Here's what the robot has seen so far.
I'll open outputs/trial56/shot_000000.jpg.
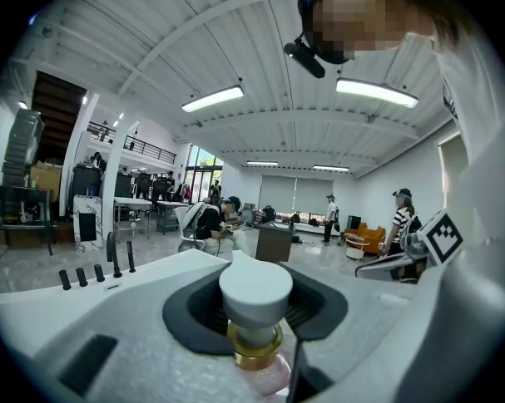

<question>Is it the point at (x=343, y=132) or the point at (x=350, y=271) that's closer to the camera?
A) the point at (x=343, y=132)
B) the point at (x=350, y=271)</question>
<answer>B</answer>
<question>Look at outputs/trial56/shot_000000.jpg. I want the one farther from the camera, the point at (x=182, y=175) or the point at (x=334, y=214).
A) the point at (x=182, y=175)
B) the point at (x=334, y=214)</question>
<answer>A</answer>
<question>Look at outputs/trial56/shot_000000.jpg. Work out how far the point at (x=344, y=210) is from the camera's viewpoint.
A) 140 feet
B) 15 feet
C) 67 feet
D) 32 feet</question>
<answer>B</answer>
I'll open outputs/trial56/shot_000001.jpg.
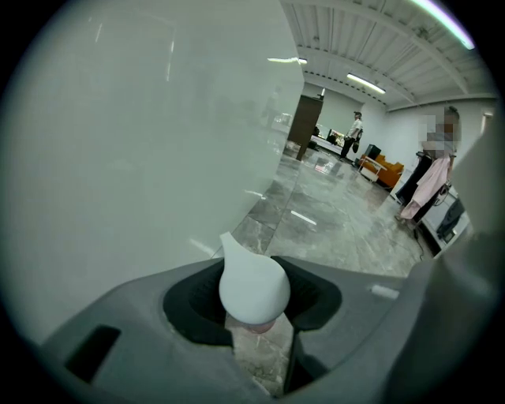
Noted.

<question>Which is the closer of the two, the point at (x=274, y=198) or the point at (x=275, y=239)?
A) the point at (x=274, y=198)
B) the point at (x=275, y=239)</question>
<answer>B</answer>
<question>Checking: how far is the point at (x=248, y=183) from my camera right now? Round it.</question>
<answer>1 foot.</answer>
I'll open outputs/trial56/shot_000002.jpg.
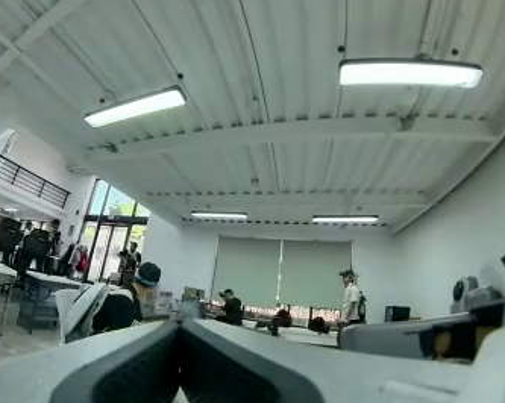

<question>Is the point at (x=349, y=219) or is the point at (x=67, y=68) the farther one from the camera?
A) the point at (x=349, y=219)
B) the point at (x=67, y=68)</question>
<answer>A</answer>
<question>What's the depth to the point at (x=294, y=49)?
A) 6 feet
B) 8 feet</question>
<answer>A</answer>
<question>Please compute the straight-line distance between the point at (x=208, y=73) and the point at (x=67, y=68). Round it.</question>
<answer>5 feet.</answer>
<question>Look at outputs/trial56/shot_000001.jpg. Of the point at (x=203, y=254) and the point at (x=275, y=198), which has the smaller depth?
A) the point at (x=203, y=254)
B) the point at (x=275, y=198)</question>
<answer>A</answer>
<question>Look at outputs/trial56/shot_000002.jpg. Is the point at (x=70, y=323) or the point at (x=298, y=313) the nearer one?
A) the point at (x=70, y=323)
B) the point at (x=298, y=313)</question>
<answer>A</answer>
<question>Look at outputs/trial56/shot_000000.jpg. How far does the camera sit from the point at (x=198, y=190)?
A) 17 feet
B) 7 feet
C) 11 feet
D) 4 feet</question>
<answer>A</answer>
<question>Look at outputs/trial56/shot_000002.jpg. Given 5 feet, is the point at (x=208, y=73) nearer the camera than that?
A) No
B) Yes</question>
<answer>A</answer>
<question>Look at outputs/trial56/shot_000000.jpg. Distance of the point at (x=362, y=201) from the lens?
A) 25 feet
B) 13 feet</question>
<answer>B</answer>
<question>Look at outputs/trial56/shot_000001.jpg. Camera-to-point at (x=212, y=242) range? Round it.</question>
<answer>1 foot.</answer>
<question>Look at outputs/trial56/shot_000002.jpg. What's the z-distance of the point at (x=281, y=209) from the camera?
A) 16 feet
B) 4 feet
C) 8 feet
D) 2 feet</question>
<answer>A</answer>
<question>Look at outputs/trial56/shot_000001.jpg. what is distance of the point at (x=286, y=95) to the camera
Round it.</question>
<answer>1 foot.</answer>
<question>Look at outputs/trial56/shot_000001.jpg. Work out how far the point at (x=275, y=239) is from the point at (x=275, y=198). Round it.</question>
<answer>1 foot.</answer>
